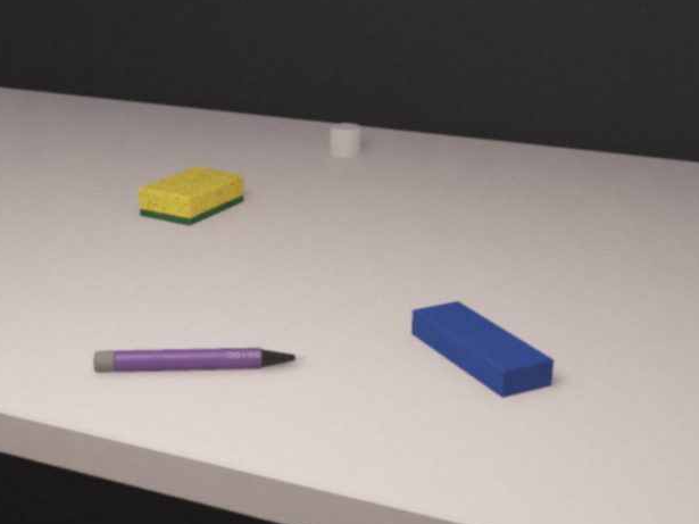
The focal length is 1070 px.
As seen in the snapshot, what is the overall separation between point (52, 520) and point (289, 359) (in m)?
1.190

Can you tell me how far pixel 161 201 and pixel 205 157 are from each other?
222mm

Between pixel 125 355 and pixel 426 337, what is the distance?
195 millimetres

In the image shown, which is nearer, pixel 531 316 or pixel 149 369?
pixel 149 369

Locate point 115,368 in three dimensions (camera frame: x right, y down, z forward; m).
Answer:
(-0.144, 0.066, 0.654)

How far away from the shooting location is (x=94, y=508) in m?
1.672

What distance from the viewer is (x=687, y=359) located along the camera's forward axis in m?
0.699

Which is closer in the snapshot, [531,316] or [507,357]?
[507,357]

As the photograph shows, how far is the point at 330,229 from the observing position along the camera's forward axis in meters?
0.932

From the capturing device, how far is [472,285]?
81.3 cm

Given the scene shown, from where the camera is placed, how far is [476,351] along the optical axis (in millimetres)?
658

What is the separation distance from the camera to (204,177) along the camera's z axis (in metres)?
0.979

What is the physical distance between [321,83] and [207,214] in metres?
0.405

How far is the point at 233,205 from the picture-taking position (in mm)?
985

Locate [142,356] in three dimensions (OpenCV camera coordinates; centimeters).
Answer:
(-12.7, 5.8, 65.5)

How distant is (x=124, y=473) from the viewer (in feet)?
1.942
